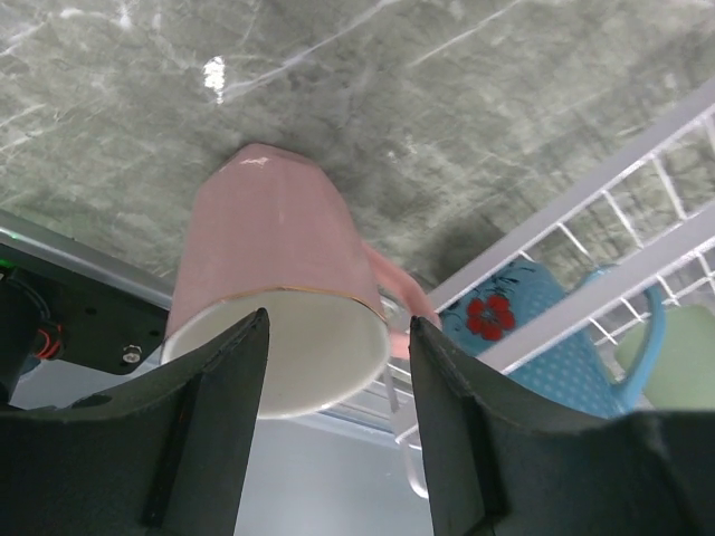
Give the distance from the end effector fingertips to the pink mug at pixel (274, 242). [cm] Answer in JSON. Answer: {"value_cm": 3.6}
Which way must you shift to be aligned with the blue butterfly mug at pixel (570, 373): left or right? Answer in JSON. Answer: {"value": "right"}
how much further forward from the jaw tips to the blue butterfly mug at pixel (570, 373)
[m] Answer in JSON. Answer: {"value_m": 0.014}
